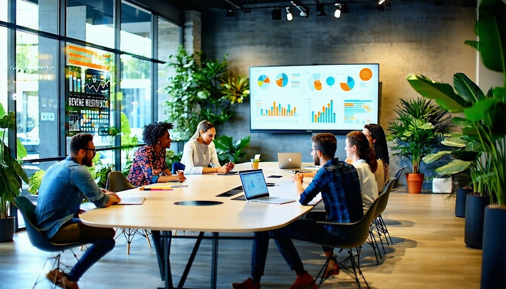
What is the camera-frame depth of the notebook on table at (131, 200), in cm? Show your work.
Edge pixels: (119, 200), (144, 200)
Actual span across the line of sight ≈ 17.9 cm
Span in the image = 144 - 119 = 25 px
Focal length ≈ 530 px
Distance from the camera = focal length × actual span / span in the image = 530 × 17.9 / 25 = 379.5 cm
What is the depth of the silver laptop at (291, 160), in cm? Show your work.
Edge pixels: (277, 160), (301, 160)
Actual span across the line of sight ≈ 29.2 cm
Span in the image = 301 - 277 = 24 px
Distance from the camera = focal length × actual span / span in the image = 530 × 29.2 / 24 = 644.8 cm
